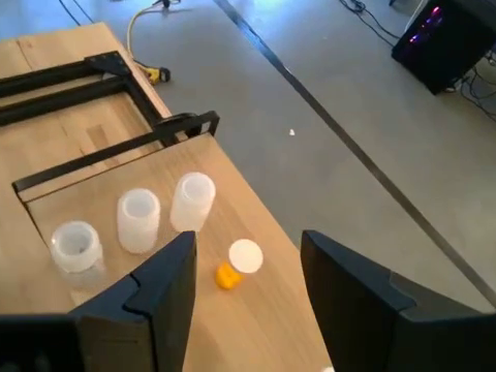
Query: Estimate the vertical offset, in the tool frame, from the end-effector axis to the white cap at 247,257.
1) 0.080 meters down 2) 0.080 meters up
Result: 1) 0.080 meters down
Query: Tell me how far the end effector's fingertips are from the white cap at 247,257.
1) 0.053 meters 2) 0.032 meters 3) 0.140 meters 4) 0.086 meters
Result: 3) 0.140 meters
